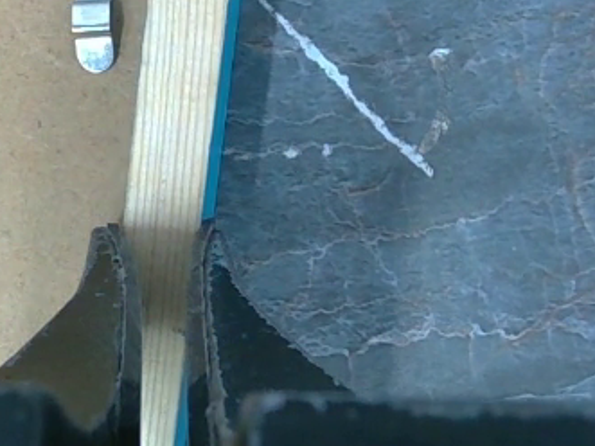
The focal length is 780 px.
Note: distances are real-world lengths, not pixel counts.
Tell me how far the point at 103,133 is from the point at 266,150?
3.3 cm

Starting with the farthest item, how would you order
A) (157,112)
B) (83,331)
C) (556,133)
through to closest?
(556,133) → (157,112) → (83,331)

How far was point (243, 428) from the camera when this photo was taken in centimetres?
3.7

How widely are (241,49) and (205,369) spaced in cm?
8.8

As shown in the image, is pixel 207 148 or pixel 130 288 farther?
pixel 207 148

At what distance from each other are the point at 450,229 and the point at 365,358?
3.1 cm

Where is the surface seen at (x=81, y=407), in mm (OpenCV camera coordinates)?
(-19, 17, 69)

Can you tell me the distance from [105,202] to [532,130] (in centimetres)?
8.6

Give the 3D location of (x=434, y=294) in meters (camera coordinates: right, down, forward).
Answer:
(0.027, 0.014, 0.164)

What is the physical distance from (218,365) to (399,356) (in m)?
0.088

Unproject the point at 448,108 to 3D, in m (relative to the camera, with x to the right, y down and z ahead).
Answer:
(0.029, -0.023, 0.158)

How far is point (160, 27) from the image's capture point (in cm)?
13.6

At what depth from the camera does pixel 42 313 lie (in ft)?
0.523

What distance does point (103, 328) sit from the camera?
0.093m

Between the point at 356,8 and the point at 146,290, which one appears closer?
the point at 146,290

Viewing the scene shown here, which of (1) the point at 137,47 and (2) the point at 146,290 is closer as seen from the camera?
(2) the point at 146,290

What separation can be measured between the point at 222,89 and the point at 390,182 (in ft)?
0.136

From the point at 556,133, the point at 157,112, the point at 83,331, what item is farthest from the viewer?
the point at 556,133

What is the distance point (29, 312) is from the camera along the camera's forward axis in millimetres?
159

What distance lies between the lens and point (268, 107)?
0.158 m

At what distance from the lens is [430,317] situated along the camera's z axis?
16.4 centimetres

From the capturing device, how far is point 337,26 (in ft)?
0.510

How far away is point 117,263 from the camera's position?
11.9cm
